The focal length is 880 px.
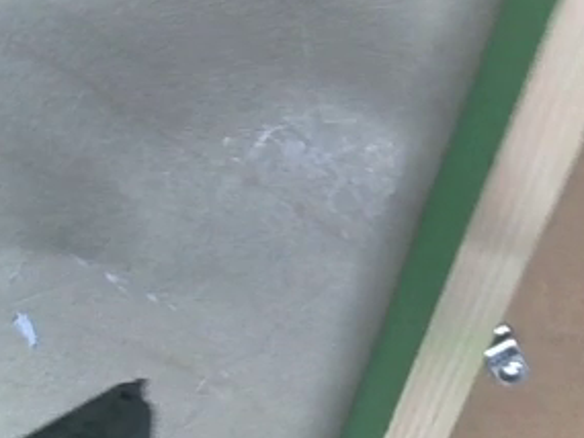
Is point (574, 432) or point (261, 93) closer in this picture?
point (261, 93)

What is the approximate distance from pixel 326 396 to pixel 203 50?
0.09m

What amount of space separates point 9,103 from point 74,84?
0.01m

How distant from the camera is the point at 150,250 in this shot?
0.565 feet

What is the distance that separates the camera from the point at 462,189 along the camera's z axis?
164 millimetres

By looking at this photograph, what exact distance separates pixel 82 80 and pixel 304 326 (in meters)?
0.07

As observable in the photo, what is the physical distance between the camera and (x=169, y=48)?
152mm

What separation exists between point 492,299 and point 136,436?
73mm

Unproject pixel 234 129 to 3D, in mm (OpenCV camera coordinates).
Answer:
(-10, -16, 161)

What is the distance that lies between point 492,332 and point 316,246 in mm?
40

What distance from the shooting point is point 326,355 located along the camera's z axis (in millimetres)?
192

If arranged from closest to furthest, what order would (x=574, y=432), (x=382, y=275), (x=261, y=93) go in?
(x=261, y=93) → (x=382, y=275) → (x=574, y=432)

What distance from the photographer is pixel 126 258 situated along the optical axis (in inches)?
6.80

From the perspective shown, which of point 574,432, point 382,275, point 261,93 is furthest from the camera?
point 574,432

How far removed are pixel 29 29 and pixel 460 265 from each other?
0.277 feet

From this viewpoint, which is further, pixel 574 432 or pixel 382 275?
pixel 574 432

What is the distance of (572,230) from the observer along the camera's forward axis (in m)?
0.17

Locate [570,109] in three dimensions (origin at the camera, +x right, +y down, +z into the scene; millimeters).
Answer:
(50, -20, 154)

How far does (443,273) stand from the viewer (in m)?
0.17

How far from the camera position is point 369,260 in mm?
180

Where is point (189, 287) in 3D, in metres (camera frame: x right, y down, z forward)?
(-0.019, 0.014, 0.178)

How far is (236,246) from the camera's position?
0.17 metres
